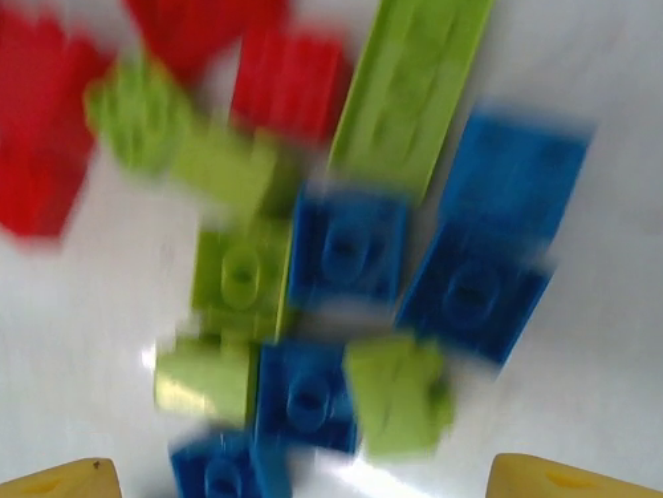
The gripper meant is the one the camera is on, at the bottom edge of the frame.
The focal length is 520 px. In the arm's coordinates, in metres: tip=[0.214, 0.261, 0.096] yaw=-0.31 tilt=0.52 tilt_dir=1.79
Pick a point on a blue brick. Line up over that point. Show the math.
Blue brick: pixel (306, 393)
Where the gripper would land: (355, 409)
Offset right in the image ≈ -0.017 m
Offset up in the image ≈ 0.001 m
Image right, in the arm's axes = (cos(yaw), sin(yaw)) = (cos(-0.31), sin(-0.31)) = (0.952, -0.305)
Image up, in the arm's axes = (-sin(yaw), cos(yaw)) = (0.305, 0.952)
Move = offset right × image right + offset up × image up = -0.017 × (0.952, -0.305) + 0.001 × (0.305, 0.952) = (-0.016, 0.006) m
Goal = tip + move = (0.214, 0.261) + (-0.016, 0.006) = (0.198, 0.267) m
Distance to move = √((-0.016)² + 0.006²) = 0.017 m
Lined up before the move (within 0.02 m)? 0.017 < 0.02, so yes
